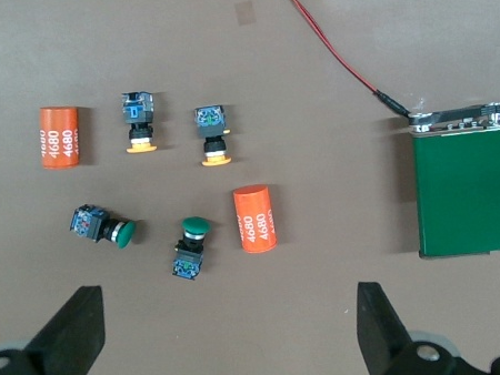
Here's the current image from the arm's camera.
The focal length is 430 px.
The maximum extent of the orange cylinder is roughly 9 cm.
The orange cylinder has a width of 5 cm.
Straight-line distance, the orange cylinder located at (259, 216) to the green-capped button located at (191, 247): 11 cm.
